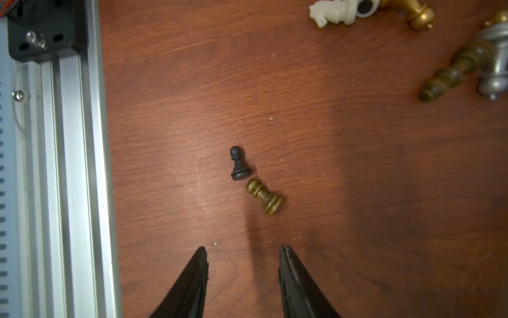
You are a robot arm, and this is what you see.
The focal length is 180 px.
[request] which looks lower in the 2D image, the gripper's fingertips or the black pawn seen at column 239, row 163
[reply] The gripper's fingertips
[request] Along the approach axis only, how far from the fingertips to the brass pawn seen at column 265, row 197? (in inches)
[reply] 1.7 inches
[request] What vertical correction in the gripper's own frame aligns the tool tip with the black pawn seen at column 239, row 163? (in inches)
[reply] 1.0 inches up
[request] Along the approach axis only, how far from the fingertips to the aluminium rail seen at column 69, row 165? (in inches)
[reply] 3.1 inches
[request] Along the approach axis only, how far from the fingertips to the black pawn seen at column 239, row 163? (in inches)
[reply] 2.1 inches
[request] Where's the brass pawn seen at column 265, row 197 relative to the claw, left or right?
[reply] Right
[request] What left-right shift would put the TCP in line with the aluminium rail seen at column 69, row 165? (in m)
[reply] 0.163 metres to the left
